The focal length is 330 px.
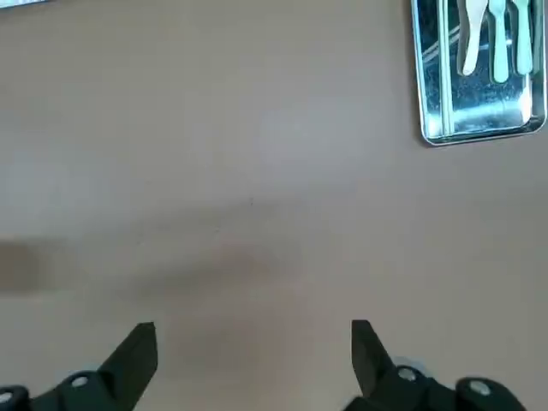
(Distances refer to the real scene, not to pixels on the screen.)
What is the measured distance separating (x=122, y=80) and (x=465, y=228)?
633mm

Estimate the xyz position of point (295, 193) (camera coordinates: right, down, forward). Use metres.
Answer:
(0.035, -0.022, 0.565)

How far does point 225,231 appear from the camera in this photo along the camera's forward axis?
573 millimetres

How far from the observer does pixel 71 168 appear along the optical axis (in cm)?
56.1

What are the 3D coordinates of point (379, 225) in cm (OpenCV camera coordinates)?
(18.0, 3.2, 57.1)

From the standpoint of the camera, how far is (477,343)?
59.4 centimetres

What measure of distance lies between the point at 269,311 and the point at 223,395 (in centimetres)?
18.3

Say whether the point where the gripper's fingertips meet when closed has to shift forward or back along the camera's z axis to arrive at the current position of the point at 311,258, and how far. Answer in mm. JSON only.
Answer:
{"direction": "forward", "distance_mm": 422}

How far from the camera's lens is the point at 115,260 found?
22.79 inches

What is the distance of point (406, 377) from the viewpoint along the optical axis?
0.307 feet

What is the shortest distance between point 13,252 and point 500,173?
0.855 meters

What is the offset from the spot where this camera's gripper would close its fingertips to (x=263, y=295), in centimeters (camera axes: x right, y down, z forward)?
(-1.2, 10.2, 43.0)

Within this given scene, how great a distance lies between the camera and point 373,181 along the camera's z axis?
0.563m

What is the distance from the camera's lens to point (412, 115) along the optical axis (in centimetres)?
55.0

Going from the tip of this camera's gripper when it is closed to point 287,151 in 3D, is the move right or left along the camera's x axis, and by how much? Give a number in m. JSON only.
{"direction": "right", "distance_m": 0.029}

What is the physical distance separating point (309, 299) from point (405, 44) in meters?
0.457

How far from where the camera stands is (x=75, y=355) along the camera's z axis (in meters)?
0.598

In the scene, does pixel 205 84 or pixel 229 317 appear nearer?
pixel 205 84

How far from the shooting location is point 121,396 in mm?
110

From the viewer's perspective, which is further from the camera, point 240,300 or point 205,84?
point 240,300

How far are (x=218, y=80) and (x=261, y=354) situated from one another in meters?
0.482

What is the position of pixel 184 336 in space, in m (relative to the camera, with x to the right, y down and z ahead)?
(-0.163, 0.232, 0.594)

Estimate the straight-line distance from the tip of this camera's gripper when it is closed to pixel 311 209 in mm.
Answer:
422

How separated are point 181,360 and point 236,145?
15.70 inches

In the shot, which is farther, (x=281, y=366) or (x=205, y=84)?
(x=281, y=366)
